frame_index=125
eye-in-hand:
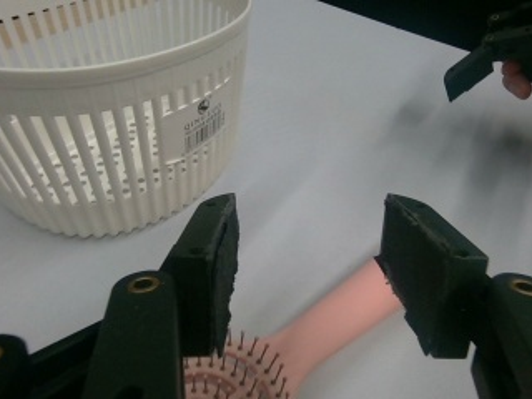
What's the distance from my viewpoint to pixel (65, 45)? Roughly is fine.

Somewhere near 9 inches.

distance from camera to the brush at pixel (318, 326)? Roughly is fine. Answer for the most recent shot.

6 inches.

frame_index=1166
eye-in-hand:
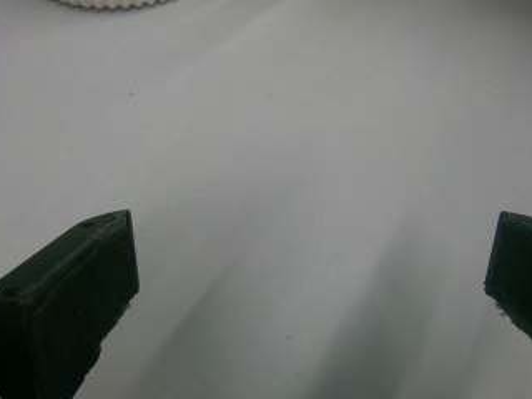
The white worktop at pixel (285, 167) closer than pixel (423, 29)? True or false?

true

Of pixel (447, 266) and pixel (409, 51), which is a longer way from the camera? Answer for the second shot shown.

Pixel (409, 51) is more distant.

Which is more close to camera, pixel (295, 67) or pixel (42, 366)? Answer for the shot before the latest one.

That's pixel (42, 366).

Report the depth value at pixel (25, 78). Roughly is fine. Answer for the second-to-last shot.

About 5 inches.

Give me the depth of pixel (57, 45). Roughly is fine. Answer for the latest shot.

It's about 8 inches away.

